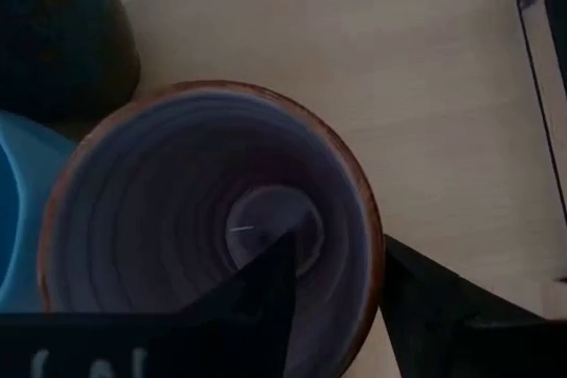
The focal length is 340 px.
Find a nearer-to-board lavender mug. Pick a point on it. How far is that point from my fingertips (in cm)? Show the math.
Where the fingertips would meet: pixel (340, 252), depth ≈ 11.0 cm
Nearer-to-board lavender mug: pixel (212, 168), depth ≈ 12.5 cm
Forward = object depth − fingertip depth = 12.5 − 11.0 = 1.5 cm
Right of the fingertips ≈ -4.6 cm
Down from the fingertips ≈ -2.8 cm
Straight-line distance = √(forward² + right² + down²) = √(1.5² + (-4.6)² + (-2.8)²) = 5.6 cm
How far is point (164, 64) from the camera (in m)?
0.201
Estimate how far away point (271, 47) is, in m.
0.197
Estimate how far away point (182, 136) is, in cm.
10.3
